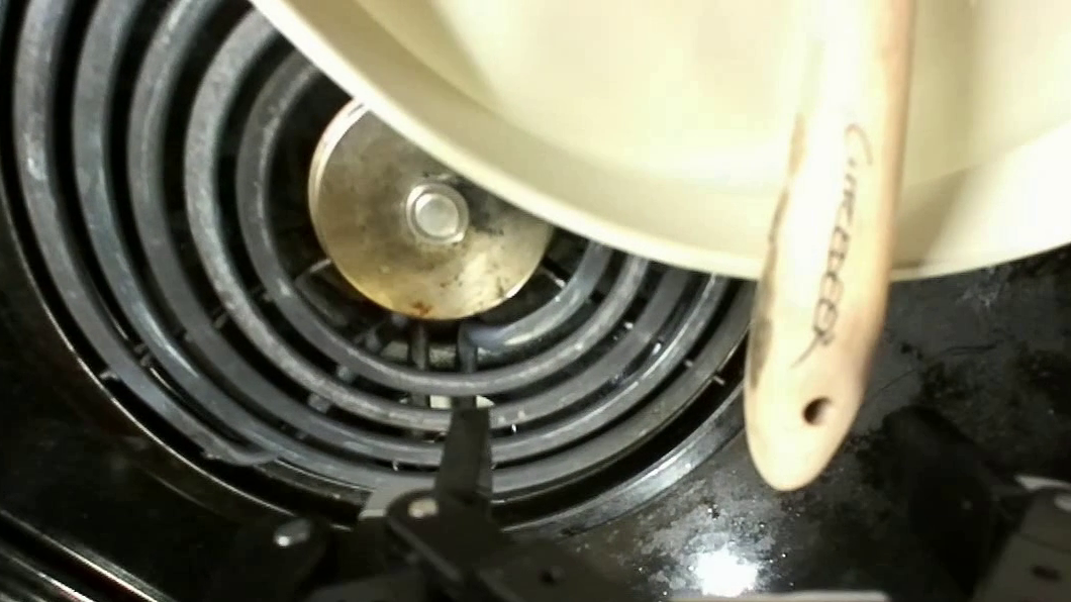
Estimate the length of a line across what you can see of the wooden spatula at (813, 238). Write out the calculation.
Physical span ≈ 2.1 cm
Opposite edges: (771, 230), (890, 253)
Span in pixels = √((890 − 771)² + (253 − 230)²) = 121 px
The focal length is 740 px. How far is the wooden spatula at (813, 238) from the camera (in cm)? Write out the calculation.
Distance from the camera = focal length × physical span ÷ span in pixels = 740 × 2.1 ÷ 121 = 12.8 cm
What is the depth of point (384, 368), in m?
0.20
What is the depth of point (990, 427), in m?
0.26
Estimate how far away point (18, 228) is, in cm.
18.2
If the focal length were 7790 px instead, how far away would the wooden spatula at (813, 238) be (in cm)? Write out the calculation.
Distance from the camera = focal length × physical span ÷ span in pixels = 7790 × 2.1 ÷ 121 = 135.2 cm
